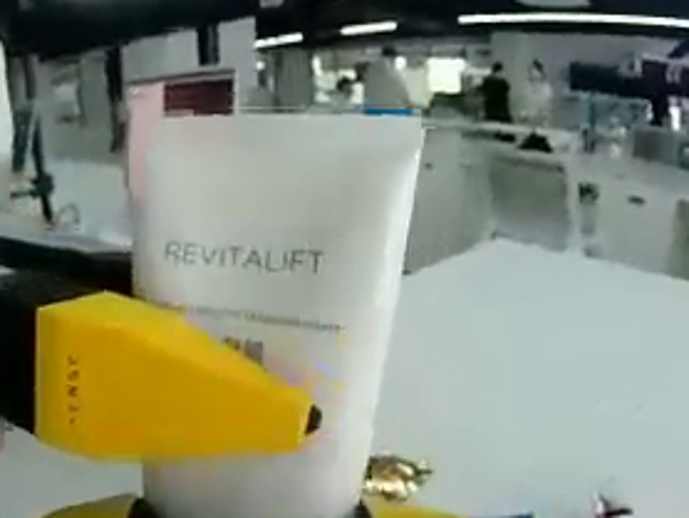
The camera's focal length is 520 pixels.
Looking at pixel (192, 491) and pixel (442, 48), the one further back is pixel (442, 48).
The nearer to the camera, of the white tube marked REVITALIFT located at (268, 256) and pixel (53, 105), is the white tube marked REVITALIFT located at (268, 256).
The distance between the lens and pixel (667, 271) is 2.11m.
